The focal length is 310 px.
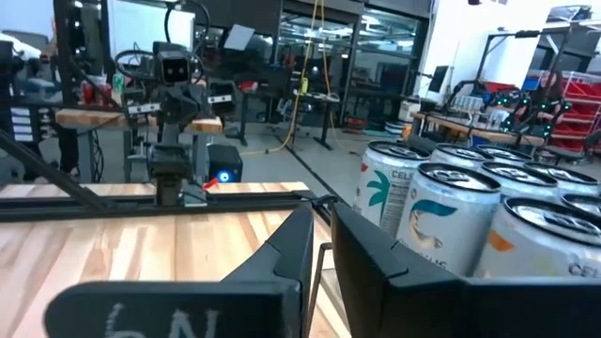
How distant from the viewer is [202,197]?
2.430ft

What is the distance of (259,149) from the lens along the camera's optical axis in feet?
13.402

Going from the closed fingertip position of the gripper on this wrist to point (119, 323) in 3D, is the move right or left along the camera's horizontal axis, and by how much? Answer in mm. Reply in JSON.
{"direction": "left", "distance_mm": 31}

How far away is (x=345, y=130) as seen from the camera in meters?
5.589

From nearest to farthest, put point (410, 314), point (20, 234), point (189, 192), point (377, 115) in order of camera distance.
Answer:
point (410, 314) → point (20, 234) → point (189, 192) → point (377, 115)

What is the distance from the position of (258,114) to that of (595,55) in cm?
452.0

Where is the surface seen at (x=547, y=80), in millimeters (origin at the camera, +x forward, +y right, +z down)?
(3128, 2578, -893)

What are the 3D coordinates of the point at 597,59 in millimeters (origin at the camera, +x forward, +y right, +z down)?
(3758, 3715, -1323)

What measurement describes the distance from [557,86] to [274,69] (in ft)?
10.740

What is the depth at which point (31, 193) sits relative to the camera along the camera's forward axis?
2.291 feet

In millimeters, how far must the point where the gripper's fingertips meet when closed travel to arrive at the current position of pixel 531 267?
122

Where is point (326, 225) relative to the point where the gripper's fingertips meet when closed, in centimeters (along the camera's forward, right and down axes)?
(63.5, 5.7, 12.6)

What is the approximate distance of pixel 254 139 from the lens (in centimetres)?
450.5

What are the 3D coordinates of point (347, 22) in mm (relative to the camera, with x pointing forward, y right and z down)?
(4856, 788, -2307)

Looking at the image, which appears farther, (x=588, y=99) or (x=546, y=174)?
(x=588, y=99)

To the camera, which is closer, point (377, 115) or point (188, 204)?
point (188, 204)

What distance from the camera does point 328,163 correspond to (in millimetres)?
3945

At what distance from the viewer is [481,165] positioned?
0.846 feet

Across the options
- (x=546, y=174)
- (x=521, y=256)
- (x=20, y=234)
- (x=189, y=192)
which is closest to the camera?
(x=521, y=256)

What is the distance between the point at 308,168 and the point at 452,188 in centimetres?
343.9

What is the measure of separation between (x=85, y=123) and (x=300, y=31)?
3.819m

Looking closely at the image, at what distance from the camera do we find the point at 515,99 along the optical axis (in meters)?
3.202

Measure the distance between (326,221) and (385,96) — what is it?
16.390 feet

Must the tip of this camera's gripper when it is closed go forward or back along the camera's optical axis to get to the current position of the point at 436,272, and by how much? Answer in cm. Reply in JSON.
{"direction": "back", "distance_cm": 4.9}

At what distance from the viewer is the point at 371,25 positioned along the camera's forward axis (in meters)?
5.154

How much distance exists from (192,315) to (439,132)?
160.12 inches
